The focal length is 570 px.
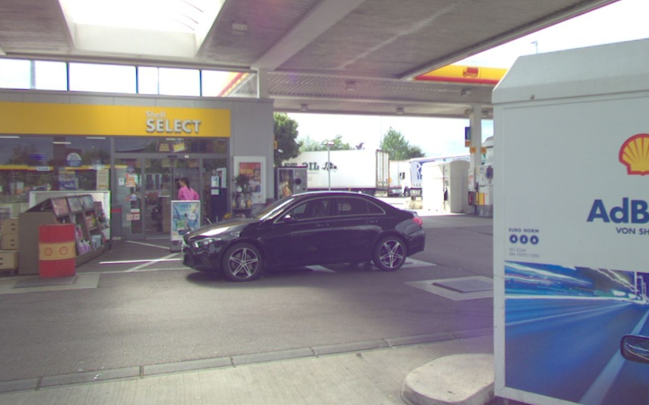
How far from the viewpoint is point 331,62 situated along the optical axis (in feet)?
55.2

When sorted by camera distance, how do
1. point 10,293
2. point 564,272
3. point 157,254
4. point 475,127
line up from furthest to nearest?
1. point 475,127
2. point 157,254
3. point 564,272
4. point 10,293

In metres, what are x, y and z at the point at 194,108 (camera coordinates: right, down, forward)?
(-3.74, -2.64, 16.64)

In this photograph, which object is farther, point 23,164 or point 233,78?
point 23,164

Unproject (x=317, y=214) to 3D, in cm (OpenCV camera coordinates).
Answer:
(-13, 23, 1145)

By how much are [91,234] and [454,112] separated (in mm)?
20590

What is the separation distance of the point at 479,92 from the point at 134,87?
13.2m

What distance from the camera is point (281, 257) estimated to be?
9.83m

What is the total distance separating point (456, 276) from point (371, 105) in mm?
17500

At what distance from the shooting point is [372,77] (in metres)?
18.9

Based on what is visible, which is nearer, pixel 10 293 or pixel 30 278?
pixel 10 293

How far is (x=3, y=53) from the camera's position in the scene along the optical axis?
15069 mm

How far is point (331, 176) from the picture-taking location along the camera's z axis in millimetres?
45241

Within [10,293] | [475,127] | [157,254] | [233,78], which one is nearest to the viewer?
[10,293]

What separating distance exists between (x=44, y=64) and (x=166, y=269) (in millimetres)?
8083

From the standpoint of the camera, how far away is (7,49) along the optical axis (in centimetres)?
1488

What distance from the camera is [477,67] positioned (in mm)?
20093

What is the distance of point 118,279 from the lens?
33.0 feet

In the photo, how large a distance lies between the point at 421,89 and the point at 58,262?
1540 centimetres

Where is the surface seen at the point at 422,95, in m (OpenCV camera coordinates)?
(4.04, -4.27, 23.28)

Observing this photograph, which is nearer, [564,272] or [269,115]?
[564,272]

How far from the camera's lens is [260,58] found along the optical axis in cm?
1601

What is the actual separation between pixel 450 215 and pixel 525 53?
23.4m
